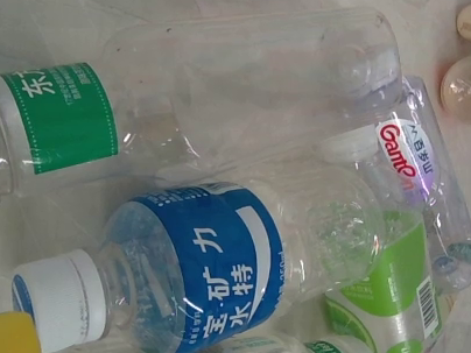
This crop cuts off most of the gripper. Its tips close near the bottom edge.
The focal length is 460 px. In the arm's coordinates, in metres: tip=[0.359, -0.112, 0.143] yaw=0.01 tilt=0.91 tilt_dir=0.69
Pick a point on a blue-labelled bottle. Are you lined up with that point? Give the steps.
Blue-labelled bottle: pixel (194, 274)
Where the gripper would land if lowered straight down: (95, 283)
Offset right in the image: about 0.025 m
Offset up in the image: about 0.002 m
Image right, in the arm's axes = (cos(yaw), sin(yaw)) = (cos(0.01), sin(0.01)) = (1.000, 0.010)
Image up, in the arm's axes = (-sin(yaw), cos(yaw)) = (-0.010, 1.000)
Move = offset right * image right + offset up * image up = 0.025 * (1.000, 0.010) + 0.002 * (-0.010, 1.000) = (0.025, 0.002) m
Goal = tip + move = (0.359, -0.112) + (0.025, 0.002) = (0.384, -0.110) m
Distance to move = sqrt(0.025^2 + 0.002^2) = 0.025 m
Lined up (within 0.02 m)? 0.025 >= 0.02, so no
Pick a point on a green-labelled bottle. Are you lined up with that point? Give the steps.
Green-labelled bottle: pixel (55, 115)
Where the gripper would land if lowered straight down: (95, 283)
Offset right in the image: about -0.015 m
Offset up in the image: about 0.052 m
Image right, in the arm's axes = (cos(yaw), sin(yaw)) = (cos(0.01), sin(0.01)) = (1.000, 0.010)
Image up, in the arm's axes = (-sin(yaw), cos(yaw)) = (-0.010, 1.000)
Move = offset right * image right + offset up * image up = -0.015 * (1.000, 0.010) + 0.052 * (-0.010, 1.000) = (-0.016, 0.052) m
Goal = tip + move = (0.359, -0.112) + (-0.016, 0.052) = (0.343, -0.060) m
Distance to move = sqrt((-0.016)^2 + 0.052^2) = 0.054 m
Lined up (within 0.02 m)? 0.054 >= 0.02, so no
